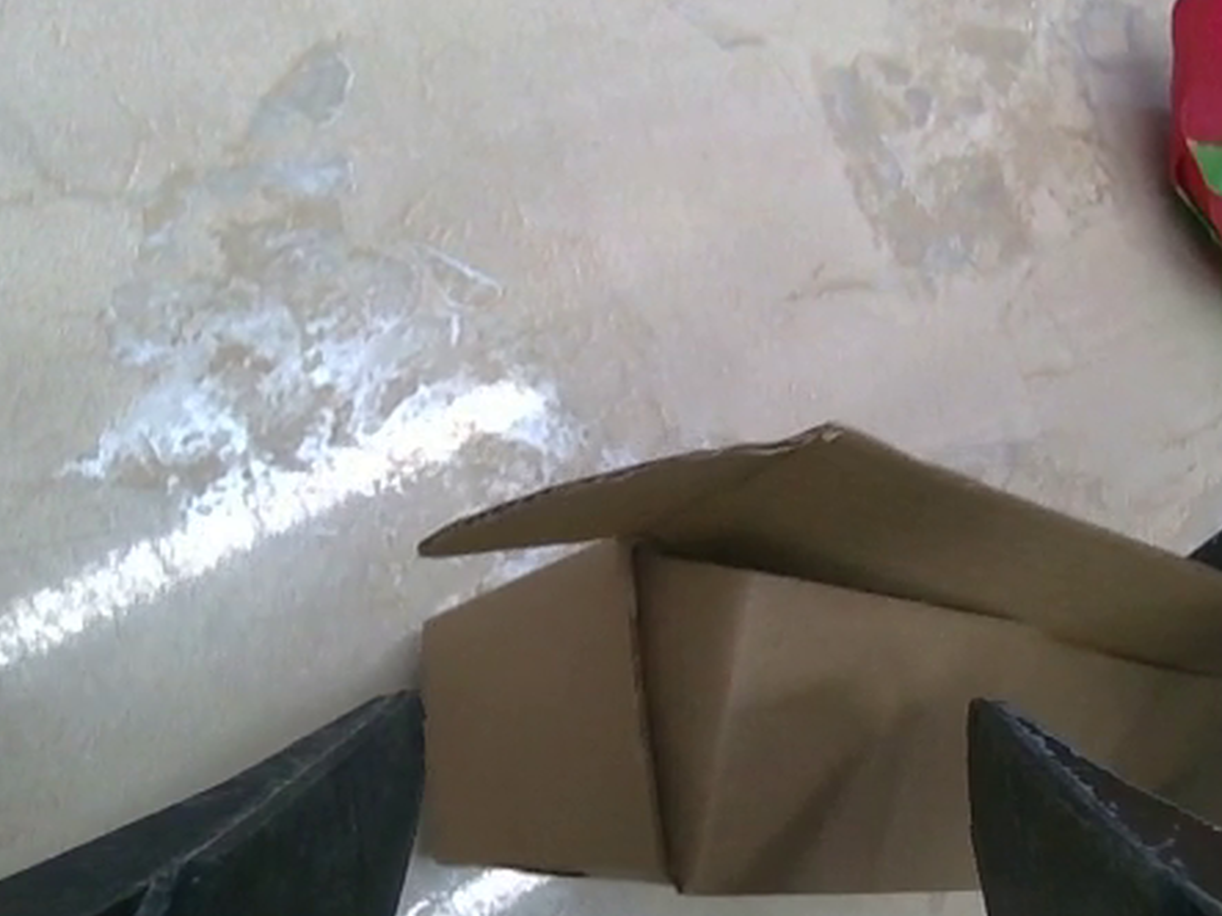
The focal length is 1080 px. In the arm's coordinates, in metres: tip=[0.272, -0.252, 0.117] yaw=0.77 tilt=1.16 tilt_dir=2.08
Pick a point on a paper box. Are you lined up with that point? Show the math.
Paper box: at (713, 702)
Spot straight below the gripper: (669, 728)
Error right in the picture ≈ 0.003 m
Error up in the picture ≈ 0.004 m
Picture right, in the arm's axes = (cos(yaw), sin(yaw)) = (cos(0.77), sin(0.77)) = (0.718, 0.696)
Picture up, in the arm's axes = (-sin(yaw), cos(yaw)) = (-0.696, 0.718)
Move = error right × picture right + error up × picture up = 0.003 × (0.718, 0.696) + 0.004 × (-0.696, 0.718) = (-0.001, 0.005) m
Target = tip + move = (0.272, -0.252) + (-0.001, 0.005) = (0.271, -0.247) m
Distance to move = √((-0.001)² + 0.005²) = 0.005 m
Lined up (within 0.02 m)? 0.005 < 0.02, so yes
